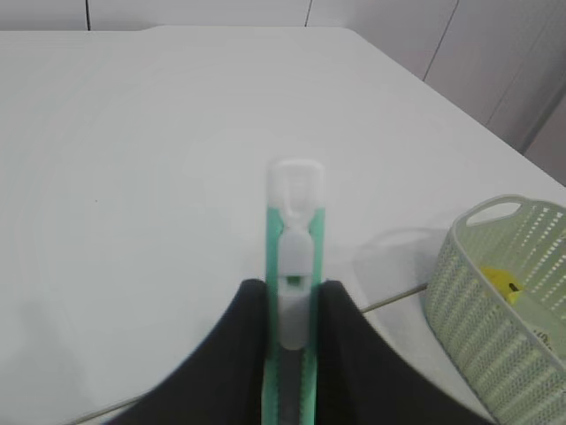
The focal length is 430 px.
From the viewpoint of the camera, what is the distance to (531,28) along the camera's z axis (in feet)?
3.675

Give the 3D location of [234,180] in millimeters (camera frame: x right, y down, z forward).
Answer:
(-53, -19, 475)

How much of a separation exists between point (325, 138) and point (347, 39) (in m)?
0.388

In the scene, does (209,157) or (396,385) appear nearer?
(396,385)

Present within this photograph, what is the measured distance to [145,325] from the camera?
32.6cm

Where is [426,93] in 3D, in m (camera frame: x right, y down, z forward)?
(0.247, -0.180, 0.755)

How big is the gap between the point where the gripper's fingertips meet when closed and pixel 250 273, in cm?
26.6

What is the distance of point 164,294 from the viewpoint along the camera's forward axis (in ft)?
1.146

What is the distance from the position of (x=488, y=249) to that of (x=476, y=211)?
2.65 inches

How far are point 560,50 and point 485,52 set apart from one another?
12.27 inches

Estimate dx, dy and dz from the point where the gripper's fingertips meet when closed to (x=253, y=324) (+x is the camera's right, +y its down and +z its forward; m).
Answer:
(-0.009, -0.005, -0.027)

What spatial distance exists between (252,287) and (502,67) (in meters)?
1.274

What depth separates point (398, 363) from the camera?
7.9cm

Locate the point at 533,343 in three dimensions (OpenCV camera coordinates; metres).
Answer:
(0.153, 0.089, 0.269)

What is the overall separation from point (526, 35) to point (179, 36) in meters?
0.906

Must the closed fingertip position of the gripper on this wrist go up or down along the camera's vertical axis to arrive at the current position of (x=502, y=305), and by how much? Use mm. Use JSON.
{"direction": "down", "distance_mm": 38}

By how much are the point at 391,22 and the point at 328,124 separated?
17.36 inches

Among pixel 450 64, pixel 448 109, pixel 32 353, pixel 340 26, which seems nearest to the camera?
pixel 32 353

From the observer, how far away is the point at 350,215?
469 mm

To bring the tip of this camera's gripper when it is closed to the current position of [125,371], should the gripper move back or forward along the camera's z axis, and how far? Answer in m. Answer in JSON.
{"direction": "forward", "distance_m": 0.177}

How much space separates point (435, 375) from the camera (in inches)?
13.50

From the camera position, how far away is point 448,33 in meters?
1.005

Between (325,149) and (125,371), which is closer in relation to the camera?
(125,371)

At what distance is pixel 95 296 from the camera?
0.336m

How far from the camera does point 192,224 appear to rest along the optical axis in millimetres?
412

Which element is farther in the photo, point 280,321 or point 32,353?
point 32,353

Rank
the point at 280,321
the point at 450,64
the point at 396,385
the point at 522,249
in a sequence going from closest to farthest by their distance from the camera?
1. the point at 396,385
2. the point at 280,321
3. the point at 522,249
4. the point at 450,64
